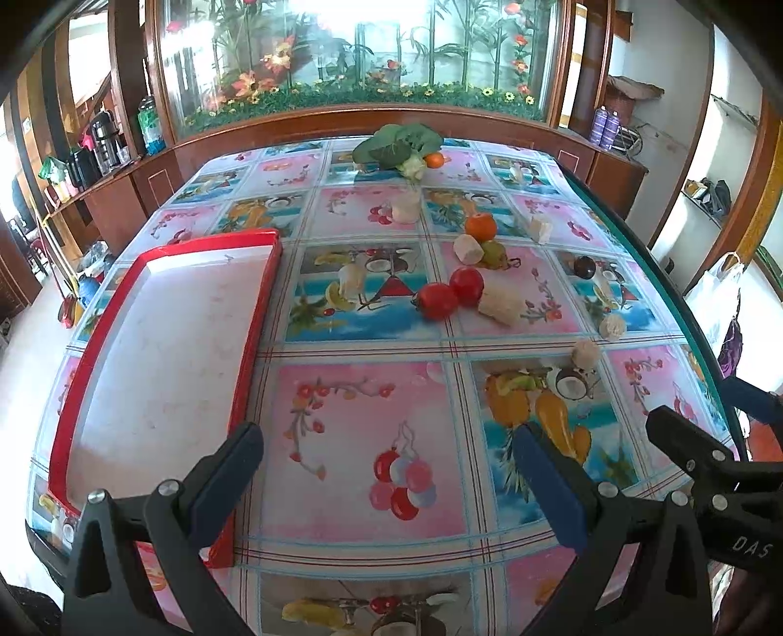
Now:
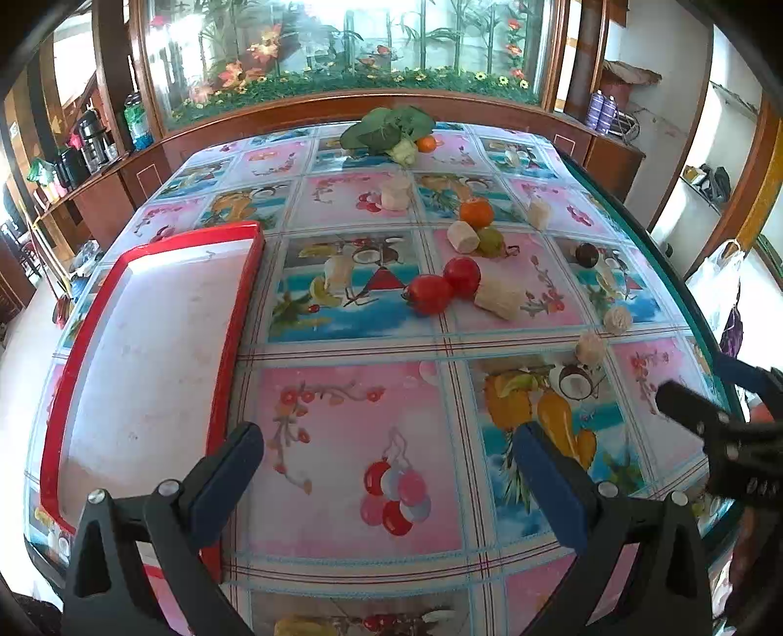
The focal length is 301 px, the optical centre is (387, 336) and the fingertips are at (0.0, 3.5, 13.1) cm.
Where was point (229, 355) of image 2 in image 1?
[250, 351]
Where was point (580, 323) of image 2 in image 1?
[576, 330]
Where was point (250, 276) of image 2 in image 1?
[269, 280]
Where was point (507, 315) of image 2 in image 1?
[508, 321]
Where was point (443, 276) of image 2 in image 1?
[449, 285]
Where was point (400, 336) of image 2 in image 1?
[409, 338]
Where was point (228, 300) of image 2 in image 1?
[249, 301]
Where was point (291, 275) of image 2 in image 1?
[308, 280]
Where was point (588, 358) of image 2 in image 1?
[584, 362]
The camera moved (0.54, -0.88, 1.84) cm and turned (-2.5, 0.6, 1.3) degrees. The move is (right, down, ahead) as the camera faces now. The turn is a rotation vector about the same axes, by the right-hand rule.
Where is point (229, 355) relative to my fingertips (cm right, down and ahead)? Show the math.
Same point in image 1: (250, 351)
Lens distortion: too large to triangulate
Estimated depth: about 17.5 cm
Right of the camera: about -10.2 cm
Down from the camera: about 1.2 cm
Offset = (right, down, depth) - fingertips = (-10.2, 1.2, 17.5) - (0.0, 3.5, 13.1) = (-10.2, -2.3, 4.4) cm
Between the fingers? no
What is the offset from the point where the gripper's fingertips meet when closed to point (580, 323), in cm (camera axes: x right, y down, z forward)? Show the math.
Same point in image 1: (576, 330)
Lens distortion: large, but it has little effect on this depth
Without the rotation = (576, 330) rotated by (2.5, -0.6, -1.3) degrees = (572, 313)
Shift in y = 313 - 323 = -10 px
Pixels from centre = 313 - 336 = -23 px
Depth = (focal length * move down - pixels from centre * move ahead) / shift = (301 * (-0.88) - (-23) * 1.84) / (-10) = (-264.88 - (-42.32)) / (-10) = -222.56 / (-10) = 22.3 cm
Right of the camera: about 16.7 cm
Down from the camera: about -1.2 cm
Offset = (right, down, depth) - fingertips = (16.7, -1.2, 22.3) - (0.0, 3.5, 13.1) = (16.7, -4.7, 9.2) cm
Between the fingers? no
